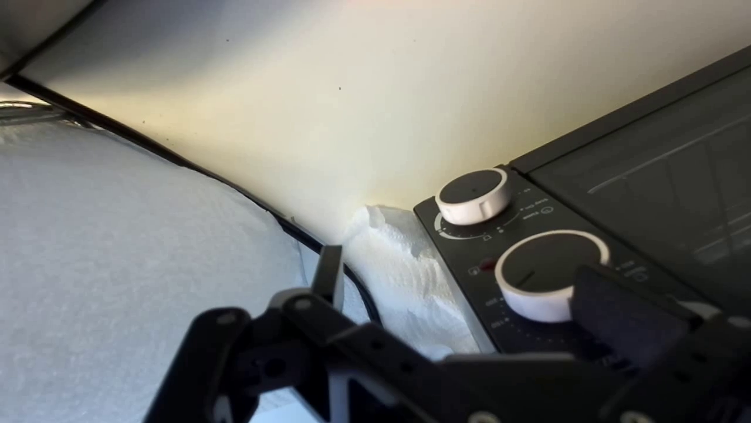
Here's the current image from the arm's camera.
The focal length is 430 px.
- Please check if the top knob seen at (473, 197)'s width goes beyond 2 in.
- No.
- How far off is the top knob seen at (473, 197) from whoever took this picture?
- About 22.9 cm.
